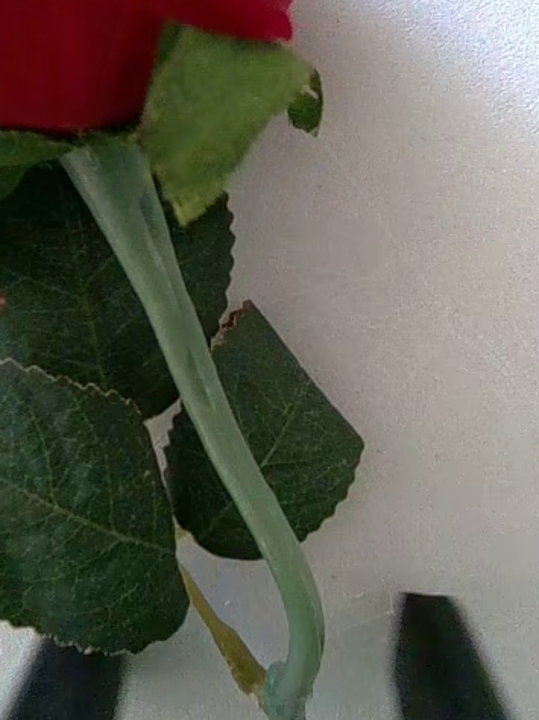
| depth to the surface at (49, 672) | 8.4 centimeters. |
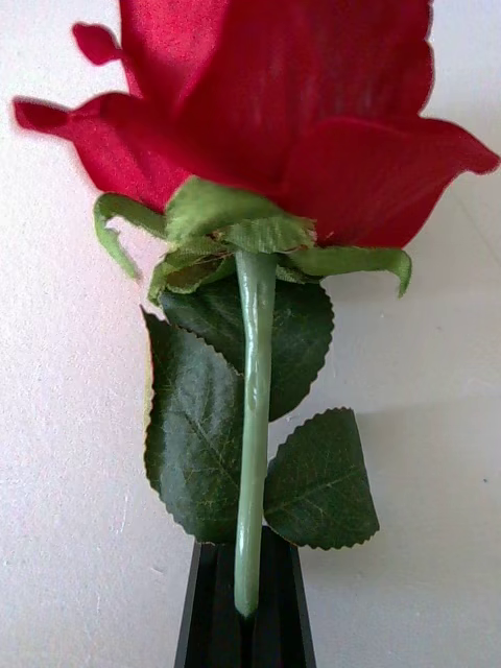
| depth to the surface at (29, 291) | 12.0 centimeters. |
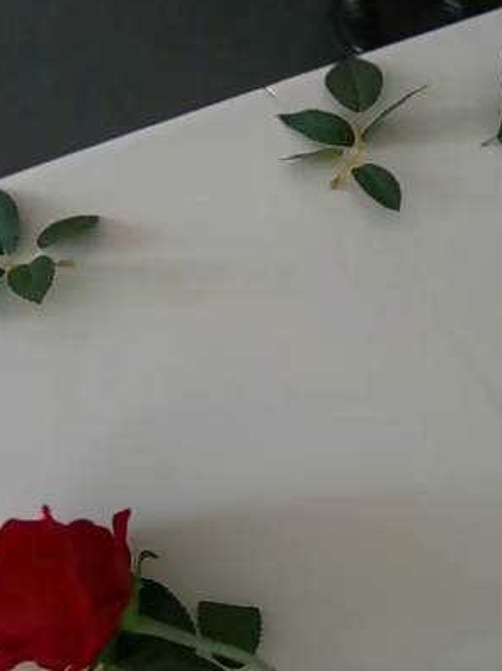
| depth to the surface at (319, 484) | 37.3 centimeters. |
